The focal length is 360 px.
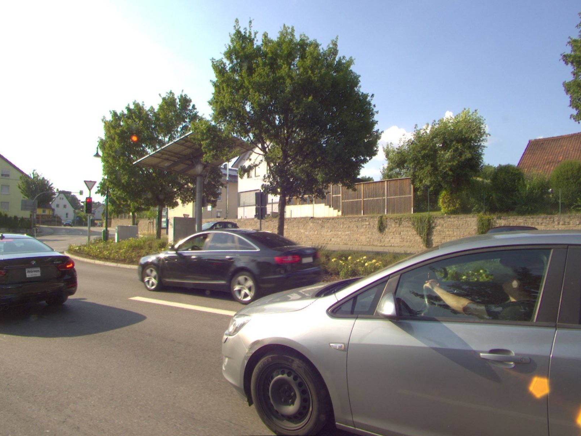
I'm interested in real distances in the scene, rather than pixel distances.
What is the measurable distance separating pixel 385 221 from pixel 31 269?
21401 mm

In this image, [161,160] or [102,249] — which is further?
[102,249]

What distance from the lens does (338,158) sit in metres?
10.3

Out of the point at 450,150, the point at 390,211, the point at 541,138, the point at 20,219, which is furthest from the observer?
the point at 20,219

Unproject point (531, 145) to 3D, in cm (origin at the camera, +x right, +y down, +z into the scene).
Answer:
(2545, -731, 3871)

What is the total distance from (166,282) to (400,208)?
21049mm

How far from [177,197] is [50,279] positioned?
525 inches

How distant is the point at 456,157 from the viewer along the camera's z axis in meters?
21.6

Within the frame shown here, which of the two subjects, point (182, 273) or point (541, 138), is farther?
point (541, 138)

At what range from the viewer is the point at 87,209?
81.0 feet

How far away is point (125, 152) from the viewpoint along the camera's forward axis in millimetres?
17508

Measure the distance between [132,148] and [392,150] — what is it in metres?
15.6

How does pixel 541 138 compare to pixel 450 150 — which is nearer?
pixel 450 150

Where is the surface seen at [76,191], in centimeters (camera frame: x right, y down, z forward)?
(-3184, -373, 5190)

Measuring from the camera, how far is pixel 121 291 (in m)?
8.20

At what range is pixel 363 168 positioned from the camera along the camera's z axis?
455 inches

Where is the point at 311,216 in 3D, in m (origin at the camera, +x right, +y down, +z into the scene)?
(1.88, -0.14, 32.81)

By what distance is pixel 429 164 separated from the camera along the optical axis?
68.1 feet

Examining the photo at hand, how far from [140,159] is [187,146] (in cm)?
493

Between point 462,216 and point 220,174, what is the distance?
45.8ft

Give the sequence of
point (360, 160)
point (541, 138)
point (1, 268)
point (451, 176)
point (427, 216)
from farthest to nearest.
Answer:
point (541, 138)
point (427, 216)
point (451, 176)
point (360, 160)
point (1, 268)

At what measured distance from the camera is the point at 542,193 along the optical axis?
64.4 ft

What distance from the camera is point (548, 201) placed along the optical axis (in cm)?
1915
